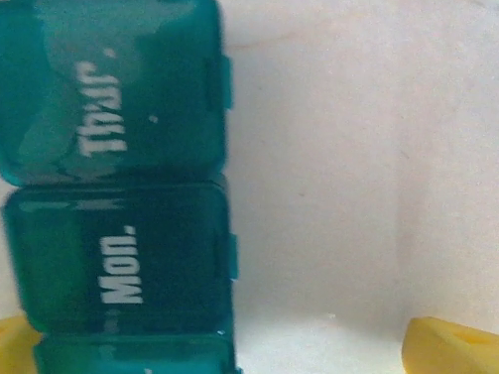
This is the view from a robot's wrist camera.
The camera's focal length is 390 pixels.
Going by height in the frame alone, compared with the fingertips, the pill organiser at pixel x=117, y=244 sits higher.
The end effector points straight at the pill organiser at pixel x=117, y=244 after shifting 2.0 centimetres left and 3.4 centimetres up.
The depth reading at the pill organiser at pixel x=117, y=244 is 6.9 centimetres.
